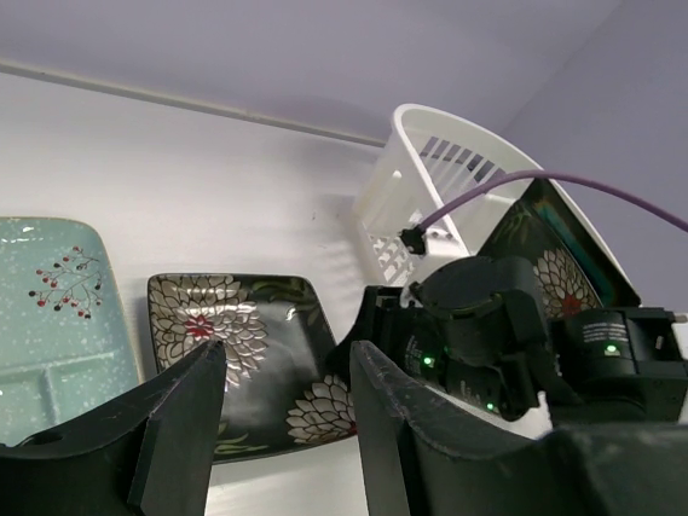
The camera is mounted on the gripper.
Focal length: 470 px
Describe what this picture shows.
Black robot grippers are near a dark square plate with a flower design on a white surface, with a pale green divided plate to the left and a white basket holding another dark floral dish to the right.
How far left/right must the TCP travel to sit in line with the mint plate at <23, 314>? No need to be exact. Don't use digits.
Left by twenty-three centimetres.
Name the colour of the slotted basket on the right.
White
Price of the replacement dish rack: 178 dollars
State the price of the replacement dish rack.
The replacement dish rack costs 178 dollars.
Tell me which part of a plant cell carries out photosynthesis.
Photosynthesis takes place in the chloroplasts.
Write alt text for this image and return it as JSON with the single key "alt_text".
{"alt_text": "Robot grippers beside a dark floral plate, with a mint divided plate and a white basket nearby"}
